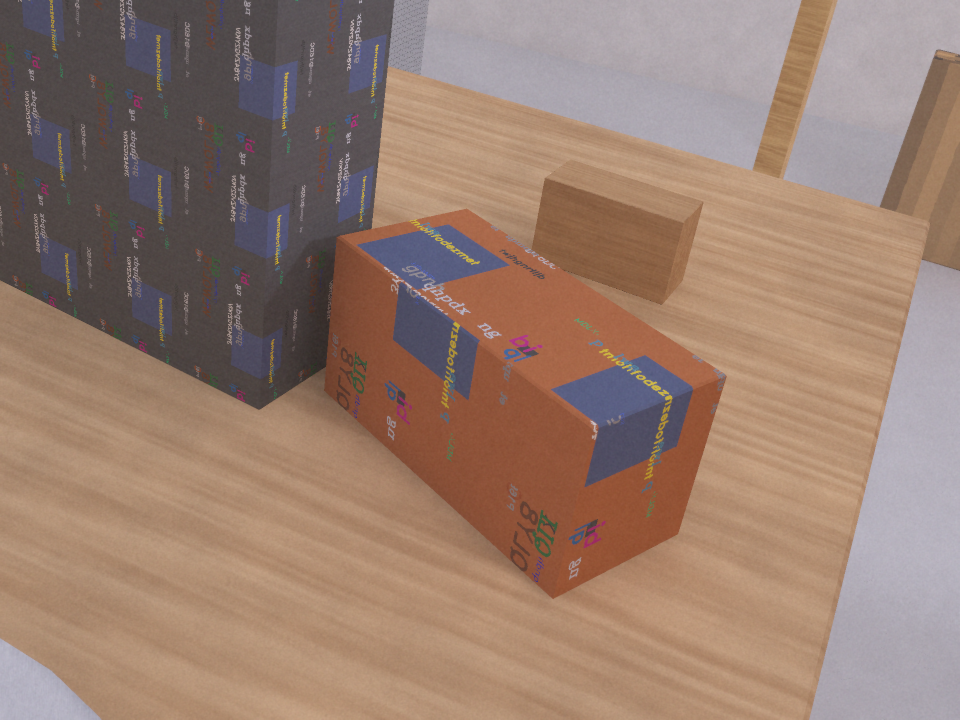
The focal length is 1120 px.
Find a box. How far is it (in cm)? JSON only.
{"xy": [518, 393], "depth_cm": 34.7}
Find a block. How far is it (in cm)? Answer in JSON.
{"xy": [616, 230], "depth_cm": 53.9}
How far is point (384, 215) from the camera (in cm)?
58.6
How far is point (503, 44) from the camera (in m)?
3.288
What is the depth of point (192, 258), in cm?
40.9
